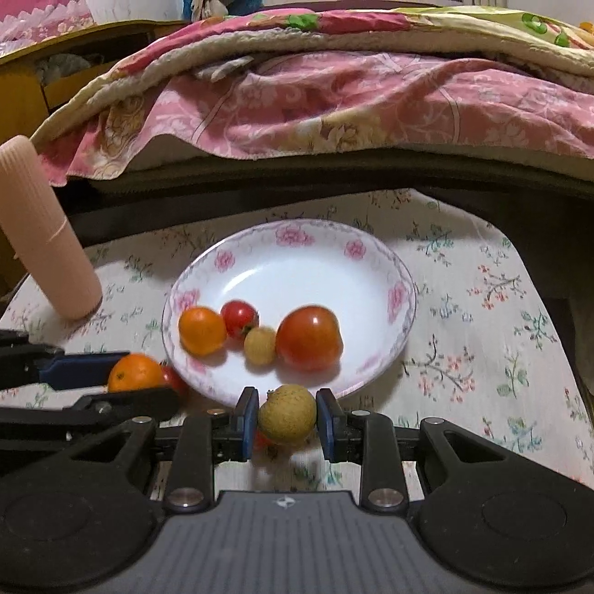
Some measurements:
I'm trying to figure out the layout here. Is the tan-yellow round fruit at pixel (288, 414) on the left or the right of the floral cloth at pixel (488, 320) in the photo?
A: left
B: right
A
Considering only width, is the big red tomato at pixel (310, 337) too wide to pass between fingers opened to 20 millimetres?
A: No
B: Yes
B
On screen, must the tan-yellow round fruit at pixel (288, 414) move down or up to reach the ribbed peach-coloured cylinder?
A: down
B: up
B
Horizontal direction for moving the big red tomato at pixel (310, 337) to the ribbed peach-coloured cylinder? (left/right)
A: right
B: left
B
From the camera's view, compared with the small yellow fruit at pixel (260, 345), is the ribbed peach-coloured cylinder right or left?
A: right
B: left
B
